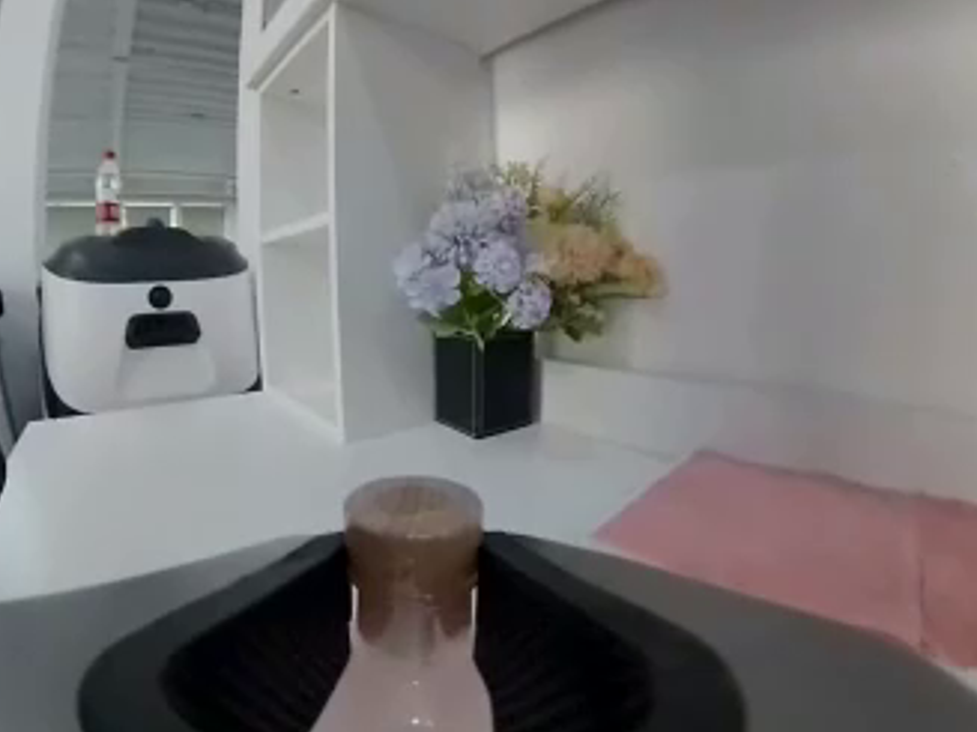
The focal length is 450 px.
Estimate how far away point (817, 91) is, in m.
0.29
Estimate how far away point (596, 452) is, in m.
0.42
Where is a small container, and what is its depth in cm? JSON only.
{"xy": [410, 602], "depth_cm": 8.5}
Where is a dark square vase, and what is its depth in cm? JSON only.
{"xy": [485, 380], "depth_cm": 47.6}
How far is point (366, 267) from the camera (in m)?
0.48
